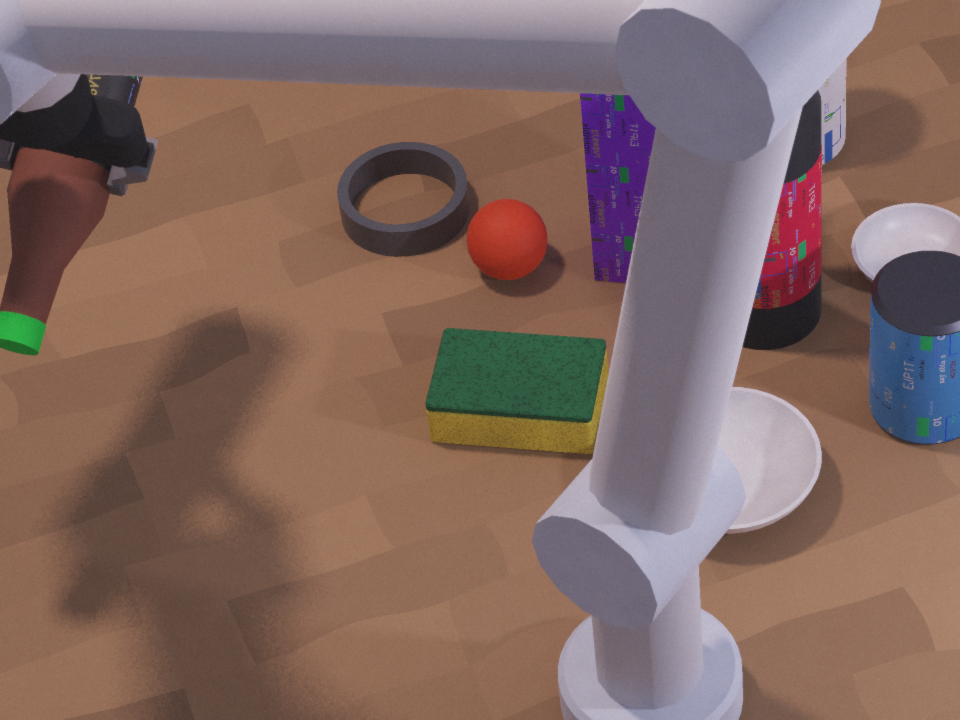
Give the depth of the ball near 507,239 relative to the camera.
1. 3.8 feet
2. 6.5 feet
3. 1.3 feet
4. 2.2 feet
2
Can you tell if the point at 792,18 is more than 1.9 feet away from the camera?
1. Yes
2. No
1
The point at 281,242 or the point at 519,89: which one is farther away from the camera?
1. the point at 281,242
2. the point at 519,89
1
